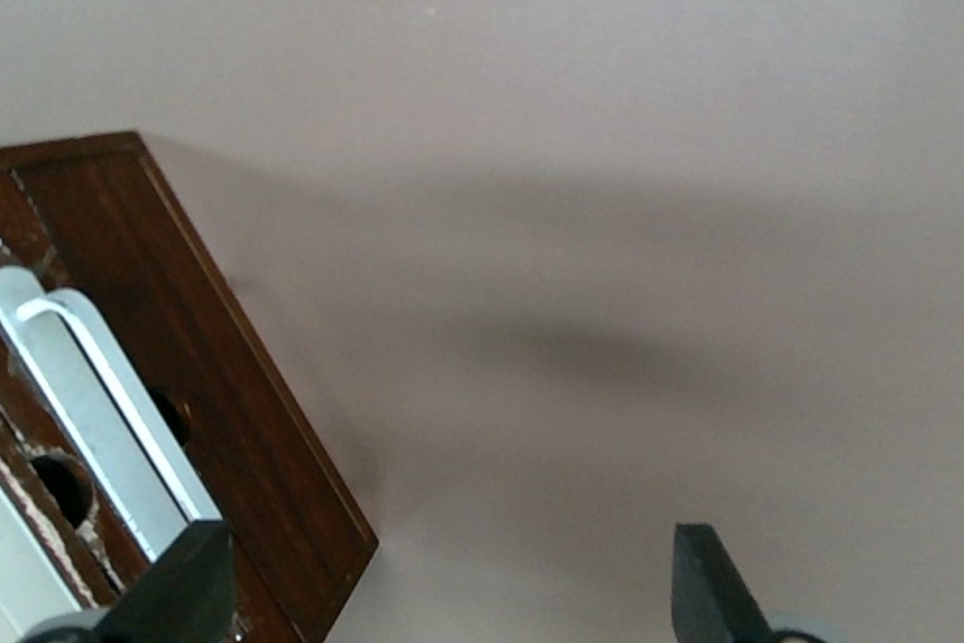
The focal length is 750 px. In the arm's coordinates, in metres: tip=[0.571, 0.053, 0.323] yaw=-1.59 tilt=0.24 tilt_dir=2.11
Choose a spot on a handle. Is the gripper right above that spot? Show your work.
Handle: at (101, 409)
Where the gripper would land: (583, 193)
Gap right in the picture ~ -0.241 m
Gap up in the picture ~ -0.092 m
Picture right, in the arm's axes = (cos(yaw), sin(yaw)) = (cos(-1.59), sin(-1.59)) = (-0.019, -1.000)
Picture up, in the arm's axes = (-sin(yaw), cos(yaw)) = (1.000, -0.019)
Move = gap right * picture right + gap up * picture up = -0.241 * (-0.019, -1.000) + (-0.092) * (1.000, -0.019) = (-0.087, 0.243) m
Goal = tip + move = (0.571, 0.053) + (-0.087, 0.243) = (0.484, 0.296) m
Distance to move = sqrt((-0.087)**2 + 0.243**2) = 0.258 m
Lined up (within 0.02 m)? 0.258 >= 0.02, so no
